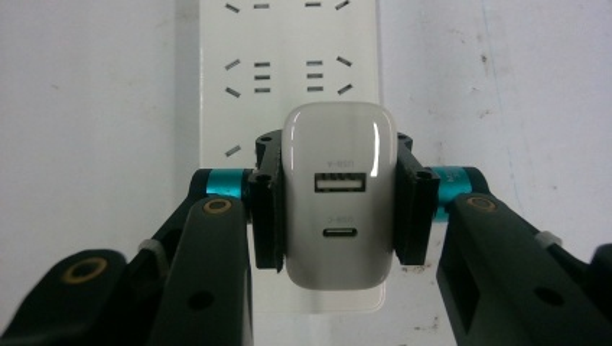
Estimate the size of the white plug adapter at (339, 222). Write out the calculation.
Actual size ≈ 5.8 cm
Edges: (339, 103), (339, 289)
Apparent size = 289 - 103 = 186 px
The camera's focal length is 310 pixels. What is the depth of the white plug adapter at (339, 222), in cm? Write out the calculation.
Distance from the camera = focal length · actual size / apparent size = 310 · 5.8 / 186 = 9.7 cm
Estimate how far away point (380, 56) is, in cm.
18.0
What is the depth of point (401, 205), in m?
0.092
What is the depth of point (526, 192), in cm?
17.6
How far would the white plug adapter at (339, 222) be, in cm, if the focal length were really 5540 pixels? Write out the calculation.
Distance from the camera = focal length · actual size / apparent size = 5540 · 5.8 / 186 = 172.8 cm
